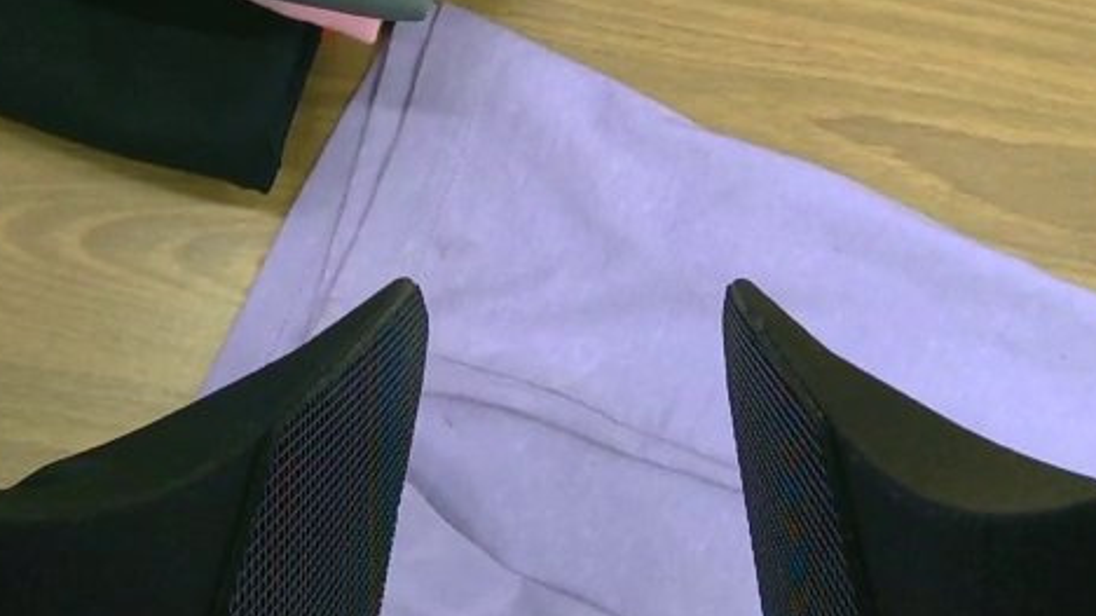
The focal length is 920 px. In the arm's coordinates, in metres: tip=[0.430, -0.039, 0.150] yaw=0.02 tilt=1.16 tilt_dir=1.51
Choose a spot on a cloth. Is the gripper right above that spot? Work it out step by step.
Cloth: pixel (626, 317)
Where the gripper would land: (511, 370)
Offset right in the image ~ 0.035 m
Offset up in the image ~ 0.016 m
Image right, in the arm's axes = (cos(yaw), sin(yaw)) = (cos(0.02), sin(0.02)) = (1.000, 0.020)
Image up, in the arm's axes = (-sin(yaw), cos(yaw)) = (-0.020, 1.000)
Move = offset right * image right + offset up * image up = 0.035 * (1.000, 0.020) + 0.016 * (-0.020, 1.000) = (0.035, 0.017) m
Target = tip + move = (0.430, -0.039) + (0.035, 0.017) = (0.465, -0.022) m
Length of the move = sqrt(0.035**2 + 0.017**2) = 0.039 m
Lined up (within 0.02 m)? 0.039 >= 0.02, so no
